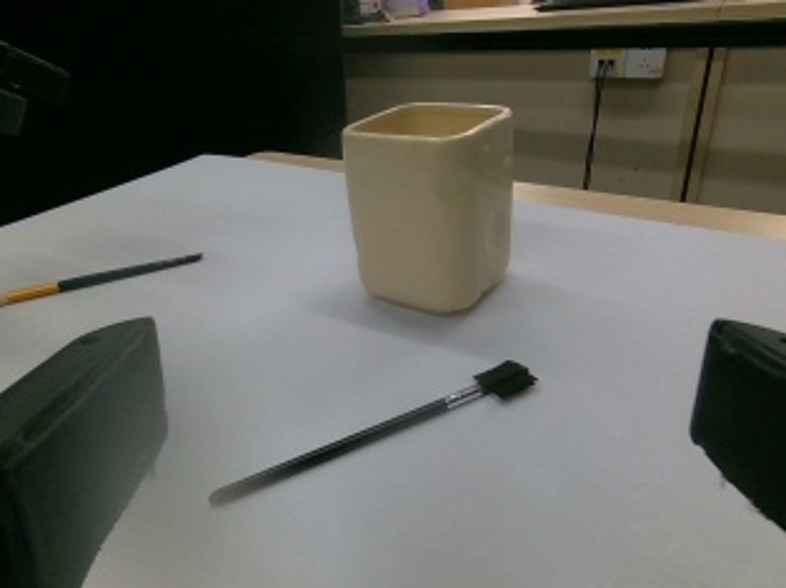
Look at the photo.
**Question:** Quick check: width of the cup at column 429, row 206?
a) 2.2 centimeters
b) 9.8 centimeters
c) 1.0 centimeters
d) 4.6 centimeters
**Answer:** b

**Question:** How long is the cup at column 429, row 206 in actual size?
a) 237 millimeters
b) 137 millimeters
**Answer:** b

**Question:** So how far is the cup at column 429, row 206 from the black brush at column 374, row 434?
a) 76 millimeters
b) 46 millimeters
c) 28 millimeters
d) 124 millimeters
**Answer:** d

